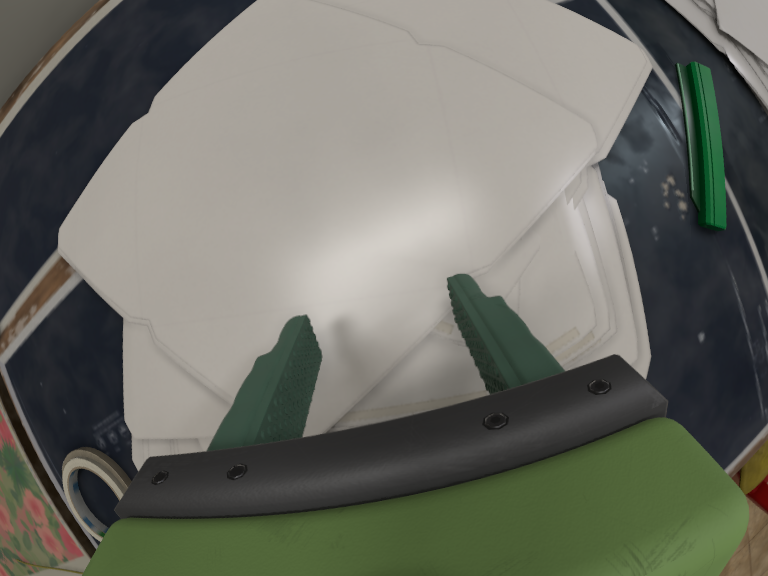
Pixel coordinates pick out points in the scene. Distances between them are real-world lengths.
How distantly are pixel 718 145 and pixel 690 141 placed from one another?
0.03m

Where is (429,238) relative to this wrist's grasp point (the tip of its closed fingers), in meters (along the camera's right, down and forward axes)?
(0.027, -0.043, 0.040)

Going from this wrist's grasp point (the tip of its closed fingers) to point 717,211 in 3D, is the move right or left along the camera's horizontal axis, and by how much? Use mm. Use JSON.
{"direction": "right", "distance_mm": 249}

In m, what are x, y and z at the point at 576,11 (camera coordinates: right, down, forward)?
(0.154, -0.221, 0.234)

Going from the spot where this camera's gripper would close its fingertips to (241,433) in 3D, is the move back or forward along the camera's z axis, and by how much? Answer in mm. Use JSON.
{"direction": "back", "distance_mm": 86}

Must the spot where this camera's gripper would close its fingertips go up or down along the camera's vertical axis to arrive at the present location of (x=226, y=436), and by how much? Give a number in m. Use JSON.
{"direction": "down", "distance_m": 0.027}

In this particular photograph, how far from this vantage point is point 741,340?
226 millimetres

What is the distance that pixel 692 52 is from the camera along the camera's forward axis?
0.23 metres

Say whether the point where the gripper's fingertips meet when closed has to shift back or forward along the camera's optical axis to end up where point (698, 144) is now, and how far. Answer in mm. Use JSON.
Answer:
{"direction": "forward", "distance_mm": 38}

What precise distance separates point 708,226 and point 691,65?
0.452ft

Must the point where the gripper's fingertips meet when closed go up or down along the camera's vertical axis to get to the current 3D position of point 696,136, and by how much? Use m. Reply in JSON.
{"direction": "up", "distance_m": 0.134}

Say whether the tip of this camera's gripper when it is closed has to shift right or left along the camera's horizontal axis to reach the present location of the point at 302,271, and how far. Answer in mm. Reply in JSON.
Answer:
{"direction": "left", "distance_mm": 48}

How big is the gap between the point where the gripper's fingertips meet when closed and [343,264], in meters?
0.06

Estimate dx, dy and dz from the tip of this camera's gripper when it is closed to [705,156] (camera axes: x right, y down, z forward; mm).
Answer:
(245, -114, 32)

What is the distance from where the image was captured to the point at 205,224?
23.6cm

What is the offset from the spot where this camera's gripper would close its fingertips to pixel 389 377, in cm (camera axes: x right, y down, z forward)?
(0.4, 3.8, 4.1)

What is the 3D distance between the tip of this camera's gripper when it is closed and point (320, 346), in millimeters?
59

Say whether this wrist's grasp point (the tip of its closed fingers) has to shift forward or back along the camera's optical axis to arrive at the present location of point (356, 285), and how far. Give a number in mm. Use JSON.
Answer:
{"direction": "forward", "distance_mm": 42}

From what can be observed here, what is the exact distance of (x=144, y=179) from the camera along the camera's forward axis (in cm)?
24.4

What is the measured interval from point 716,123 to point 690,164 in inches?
1.92
